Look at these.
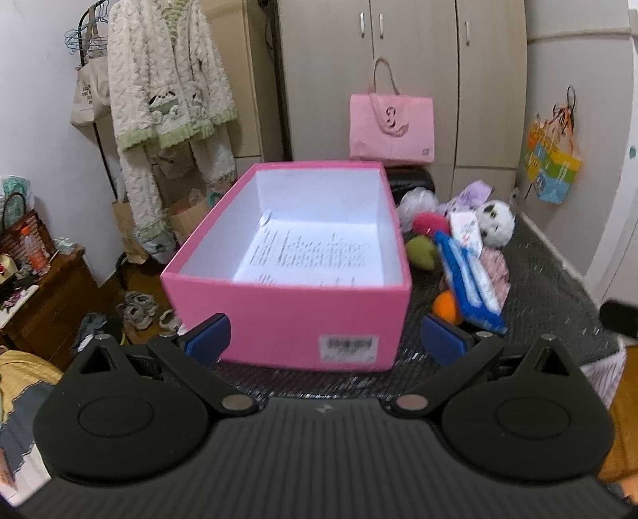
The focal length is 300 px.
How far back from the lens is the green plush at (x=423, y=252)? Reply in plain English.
Looks like 381 mm.
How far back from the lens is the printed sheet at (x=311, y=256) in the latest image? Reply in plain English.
It's about 430 mm away.
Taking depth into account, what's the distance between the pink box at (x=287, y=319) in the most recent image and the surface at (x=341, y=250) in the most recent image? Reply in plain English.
Somewhere around 221 mm.
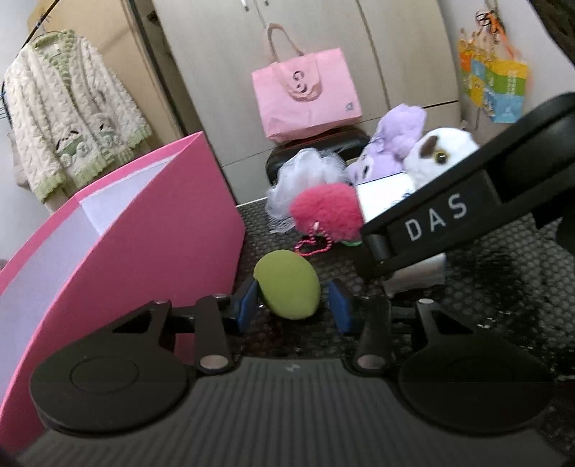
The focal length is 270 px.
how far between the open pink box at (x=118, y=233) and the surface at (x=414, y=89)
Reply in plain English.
Around 1085 mm, point to point.
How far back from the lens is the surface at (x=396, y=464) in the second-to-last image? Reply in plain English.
It's 40 mm away.
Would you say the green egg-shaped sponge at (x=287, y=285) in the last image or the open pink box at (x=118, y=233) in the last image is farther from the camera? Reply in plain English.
I'd go with the green egg-shaped sponge.
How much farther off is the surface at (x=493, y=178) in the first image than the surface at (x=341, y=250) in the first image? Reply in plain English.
The surface at (x=493, y=178) in the first image is 752 mm farther back.
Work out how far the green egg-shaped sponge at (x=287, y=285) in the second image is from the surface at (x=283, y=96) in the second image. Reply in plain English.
Around 782 mm, point to point.
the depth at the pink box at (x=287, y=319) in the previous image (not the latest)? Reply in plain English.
It's 232 mm away.
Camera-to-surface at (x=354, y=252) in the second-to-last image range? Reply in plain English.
I'd estimate 436 mm.
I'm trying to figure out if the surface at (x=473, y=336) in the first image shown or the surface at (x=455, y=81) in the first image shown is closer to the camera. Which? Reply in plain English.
The surface at (x=473, y=336) in the first image shown is closest.
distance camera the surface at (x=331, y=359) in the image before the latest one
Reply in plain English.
255 mm.
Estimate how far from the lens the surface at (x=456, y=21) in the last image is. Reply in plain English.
I'd say 634 mm.
